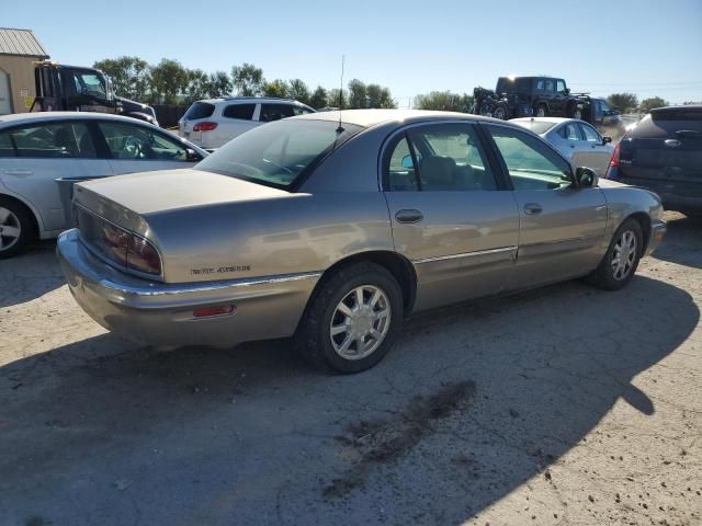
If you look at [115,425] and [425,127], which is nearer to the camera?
[115,425]

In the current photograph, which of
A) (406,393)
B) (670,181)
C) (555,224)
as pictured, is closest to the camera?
(406,393)

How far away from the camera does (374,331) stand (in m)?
3.67

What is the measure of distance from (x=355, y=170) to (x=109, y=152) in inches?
154

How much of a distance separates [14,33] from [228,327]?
38.1m

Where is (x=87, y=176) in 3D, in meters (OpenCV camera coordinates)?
(-2.74, -0.89, 6.05)

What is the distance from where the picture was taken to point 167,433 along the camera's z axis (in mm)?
2959

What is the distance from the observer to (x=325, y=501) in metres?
2.50

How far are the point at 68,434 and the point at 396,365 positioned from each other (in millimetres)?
1941

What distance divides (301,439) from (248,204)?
1.25m

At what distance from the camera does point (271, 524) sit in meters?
2.36

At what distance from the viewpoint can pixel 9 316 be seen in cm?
441

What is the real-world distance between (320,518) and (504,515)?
778 millimetres

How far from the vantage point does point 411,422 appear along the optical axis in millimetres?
3137

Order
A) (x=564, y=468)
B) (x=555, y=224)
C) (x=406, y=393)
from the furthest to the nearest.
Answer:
(x=555, y=224), (x=406, y=393), (x=564, y=468)

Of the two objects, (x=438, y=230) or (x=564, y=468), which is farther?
(x=438, y=230)

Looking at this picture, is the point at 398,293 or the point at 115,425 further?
the point at 398,293

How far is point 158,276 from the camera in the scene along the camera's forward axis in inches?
114

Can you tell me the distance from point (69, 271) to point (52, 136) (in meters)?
3.27

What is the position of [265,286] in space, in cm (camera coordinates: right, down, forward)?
(-45, 13, 311)

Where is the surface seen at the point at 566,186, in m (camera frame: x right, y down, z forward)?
(1.74, -0.62, 4.72)

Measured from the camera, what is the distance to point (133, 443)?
2861mm

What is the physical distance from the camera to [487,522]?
243 cm
